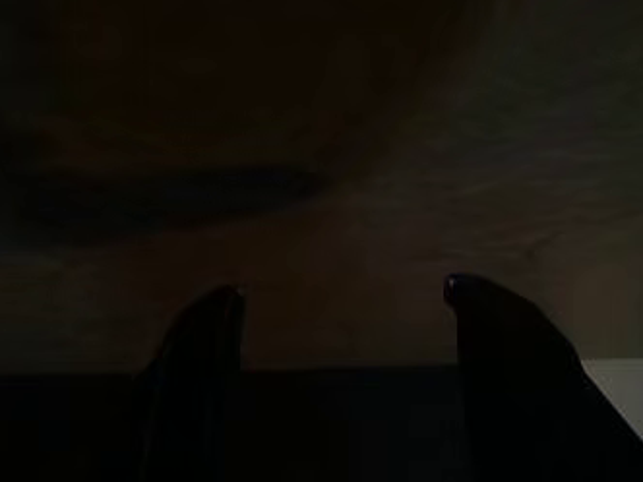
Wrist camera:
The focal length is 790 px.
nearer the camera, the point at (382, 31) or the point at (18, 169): The point at (382, 31)
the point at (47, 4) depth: 2.6 inches
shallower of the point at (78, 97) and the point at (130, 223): The point at (78, 97)
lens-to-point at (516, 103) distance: 3.5 inches
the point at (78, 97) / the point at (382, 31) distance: 1.4 inches
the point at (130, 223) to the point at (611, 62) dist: 3.0 inches
